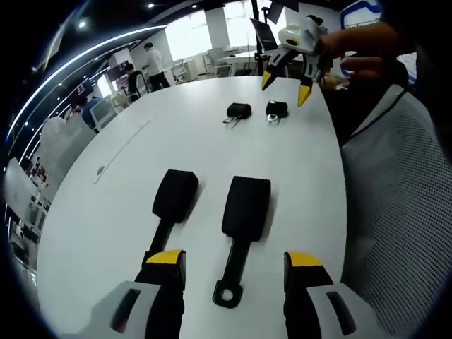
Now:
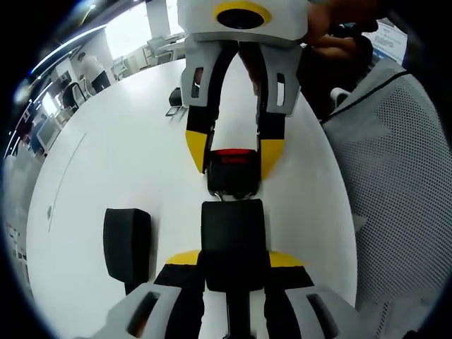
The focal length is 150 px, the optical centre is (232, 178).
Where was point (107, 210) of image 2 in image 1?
[168, 170]
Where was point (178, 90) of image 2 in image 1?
[234, 104]
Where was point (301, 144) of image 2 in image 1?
[318, 157]
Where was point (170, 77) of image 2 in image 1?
[228, 90]
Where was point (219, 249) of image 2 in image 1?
[239, 203]
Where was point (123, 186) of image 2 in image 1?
[180, 162]
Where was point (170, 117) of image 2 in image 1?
[226, 124]
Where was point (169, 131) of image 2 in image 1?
[224, 134]
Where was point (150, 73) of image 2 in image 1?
[209, 84]
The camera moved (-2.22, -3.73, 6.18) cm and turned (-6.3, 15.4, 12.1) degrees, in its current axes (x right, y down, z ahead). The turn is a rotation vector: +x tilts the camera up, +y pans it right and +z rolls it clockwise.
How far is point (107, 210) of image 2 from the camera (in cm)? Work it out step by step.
Same point in image 1: (168, 170)
Lens distortion: too large to triangulate
Estimated depth: about 10.7 cm
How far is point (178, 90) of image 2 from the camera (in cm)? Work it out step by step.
Same point in image 1: (234, 104)
Lens distortion: too large to triangulate
Estimated depth: about 21.5 cm
